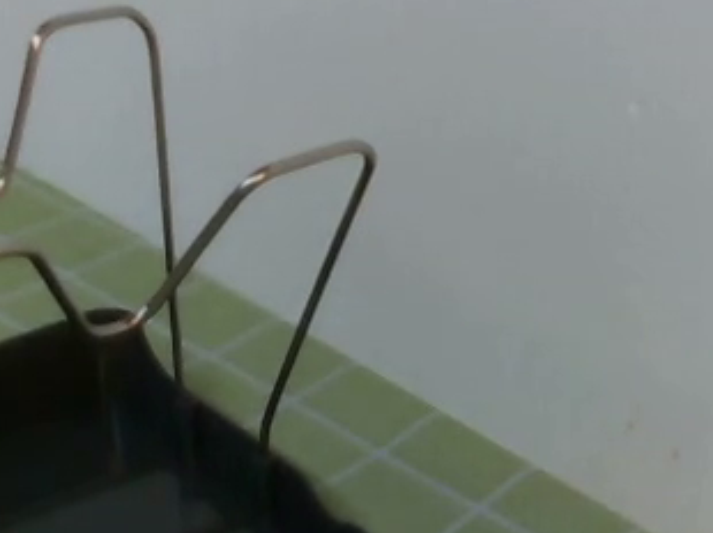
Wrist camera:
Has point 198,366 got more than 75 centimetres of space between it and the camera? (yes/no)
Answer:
No
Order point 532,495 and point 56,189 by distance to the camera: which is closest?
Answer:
Point 532,495
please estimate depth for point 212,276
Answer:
Roughly 62.5 centimetres
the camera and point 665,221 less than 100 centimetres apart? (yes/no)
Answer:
Yes
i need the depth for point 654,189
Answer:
Roughly 44.3 centimetres
